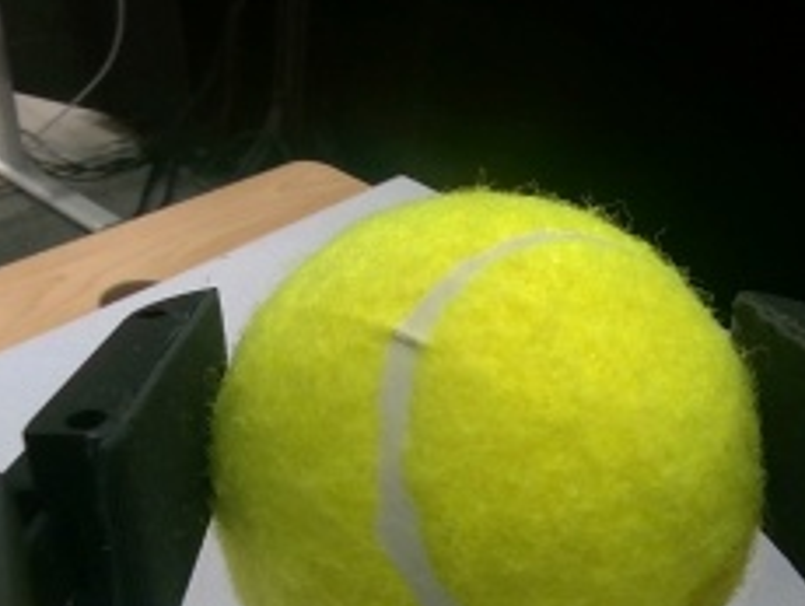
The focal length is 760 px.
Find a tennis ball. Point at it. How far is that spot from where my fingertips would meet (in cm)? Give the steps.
Where the fingertips would meet: at (459, 376), depth: about 10.8 cm
Tennis ball: at (484, 453), depth: about 7.6 cm
Ahead = object depth - fingertip depth = 7.6 - 10.8 = -3.2 cm
Right of the fingertips: about 0.1 cm
Down from the fingertips: about 0.9 cm
Straight-line distance = sqrt(ahead^2 + right^2 + down^2) = sqrt((-3.2)^2 + 0.1^2 + 0.9^2) = 3.3 cm
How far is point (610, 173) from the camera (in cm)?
116.0
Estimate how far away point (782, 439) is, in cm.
9.7
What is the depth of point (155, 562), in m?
0.082
